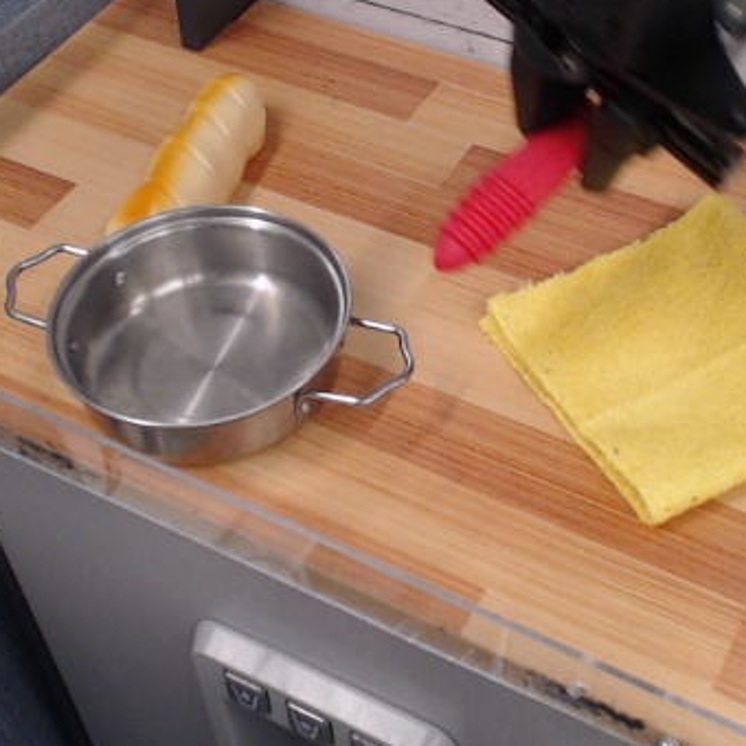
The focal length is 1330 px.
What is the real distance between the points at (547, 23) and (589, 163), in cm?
4.6
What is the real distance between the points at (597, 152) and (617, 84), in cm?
2.3
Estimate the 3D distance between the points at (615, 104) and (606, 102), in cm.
0.5
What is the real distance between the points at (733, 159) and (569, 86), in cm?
6.8
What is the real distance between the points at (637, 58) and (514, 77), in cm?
5.2
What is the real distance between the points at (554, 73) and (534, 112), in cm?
1.6
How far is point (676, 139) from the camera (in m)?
0.379
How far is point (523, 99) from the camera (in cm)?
41.4
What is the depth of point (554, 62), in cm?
39.1
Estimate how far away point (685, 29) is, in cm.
37.2
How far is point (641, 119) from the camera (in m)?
0.376
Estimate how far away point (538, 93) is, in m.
0.405
